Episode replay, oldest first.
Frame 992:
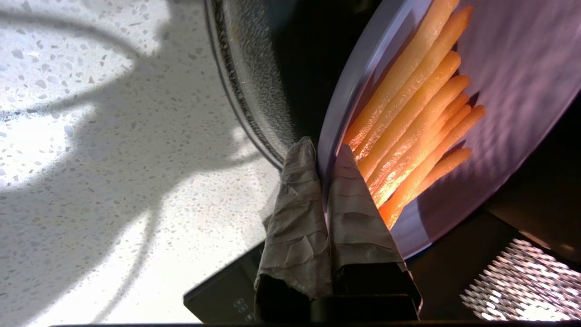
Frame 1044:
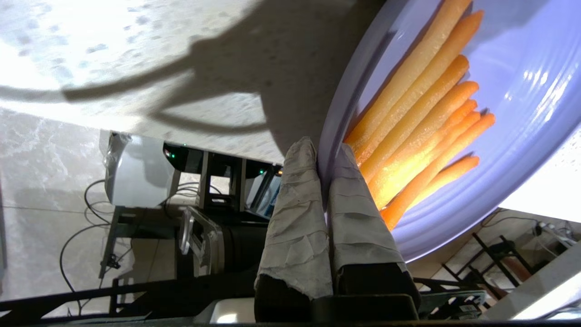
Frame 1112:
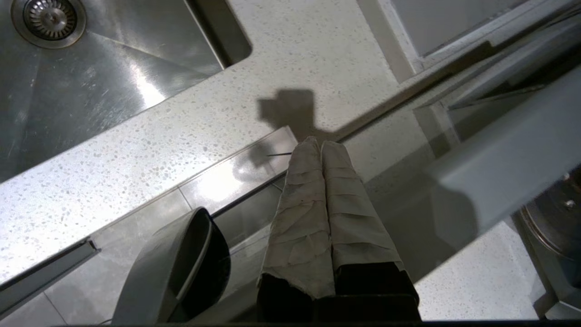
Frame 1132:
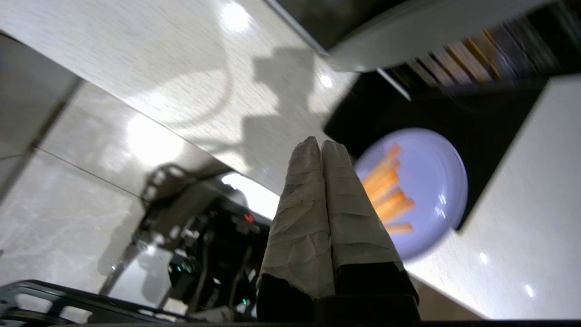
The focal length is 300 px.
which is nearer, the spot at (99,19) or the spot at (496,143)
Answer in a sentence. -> In the depth comparison of the spot at (99,19) and the spot at (496,143), the closer one is the spot at (99,19).
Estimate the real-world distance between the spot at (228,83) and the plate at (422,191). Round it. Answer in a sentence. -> Going straight from the spot at (228,83) to the plate at (422,191) covers 33 cm.
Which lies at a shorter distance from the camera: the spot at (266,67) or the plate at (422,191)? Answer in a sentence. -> Out of the spot at (266,67) and the plate at (422,191), closest to the camera is the spot at (266,67).
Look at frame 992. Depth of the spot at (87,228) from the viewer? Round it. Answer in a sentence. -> Relative to the camera, the spot at (87,228) sits at a depth of 21 cm.
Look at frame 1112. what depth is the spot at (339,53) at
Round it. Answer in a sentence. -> The distance between the lens and the spot at (339,53) is 41 cm.
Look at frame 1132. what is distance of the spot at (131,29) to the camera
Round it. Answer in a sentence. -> The range from the camera to the spot at (131,29) is 32 cm.
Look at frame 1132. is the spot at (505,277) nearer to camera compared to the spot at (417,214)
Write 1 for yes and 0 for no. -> 0
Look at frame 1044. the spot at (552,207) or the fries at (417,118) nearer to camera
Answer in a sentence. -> Of the fries at (417,118) and the spot at (552,207), the one nearer the lens is the fries at (417,118).
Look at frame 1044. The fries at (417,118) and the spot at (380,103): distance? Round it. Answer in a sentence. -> Taking depth into account, the fries at (417,118) and the spot at (380,103) are 3 cm apart.
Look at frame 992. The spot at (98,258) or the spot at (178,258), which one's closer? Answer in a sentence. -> Between the spot at (98,258) and the spot at (178,258), the nearer to the camera turns out to be the spot at (98,258).
